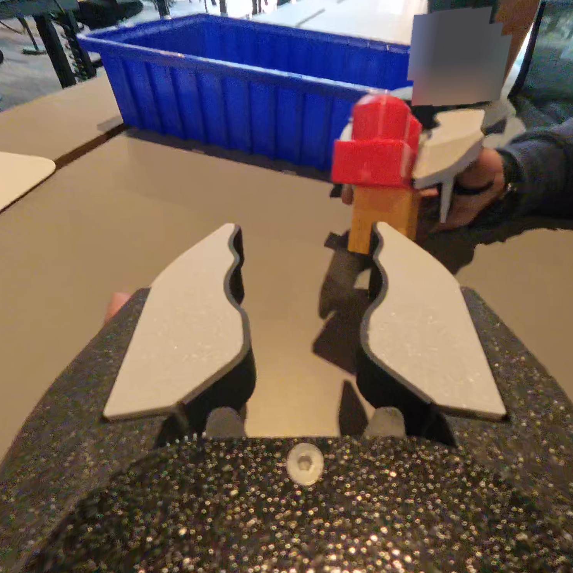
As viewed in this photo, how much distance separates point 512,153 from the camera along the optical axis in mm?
267

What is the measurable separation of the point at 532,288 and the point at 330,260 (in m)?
0.178

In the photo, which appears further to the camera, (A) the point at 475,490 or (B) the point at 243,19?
(B) the point at 243,19

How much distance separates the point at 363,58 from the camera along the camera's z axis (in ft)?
1.508

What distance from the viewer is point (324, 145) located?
1.138 feet

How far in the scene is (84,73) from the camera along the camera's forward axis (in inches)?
80.21

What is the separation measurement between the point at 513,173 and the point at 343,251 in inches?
6.79

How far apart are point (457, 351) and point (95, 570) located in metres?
0.071

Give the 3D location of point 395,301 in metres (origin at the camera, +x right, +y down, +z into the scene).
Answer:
(0.030, 0.003, 0.084)

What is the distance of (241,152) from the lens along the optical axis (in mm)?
393

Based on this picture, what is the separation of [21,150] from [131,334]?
0.431 m

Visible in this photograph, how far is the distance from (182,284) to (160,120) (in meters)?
0.396

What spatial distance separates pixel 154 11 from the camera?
13.350 ft

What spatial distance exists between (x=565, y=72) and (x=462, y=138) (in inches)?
45.20

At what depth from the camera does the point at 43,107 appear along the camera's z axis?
0.451 meters

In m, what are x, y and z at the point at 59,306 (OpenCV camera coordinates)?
(-0.158, 0.011, 0.236)

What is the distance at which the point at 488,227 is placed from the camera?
0.311m

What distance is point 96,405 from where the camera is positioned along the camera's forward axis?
67 millimetres

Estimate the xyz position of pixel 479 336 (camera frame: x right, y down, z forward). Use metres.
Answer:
(0.047, 0.011, 0.074)
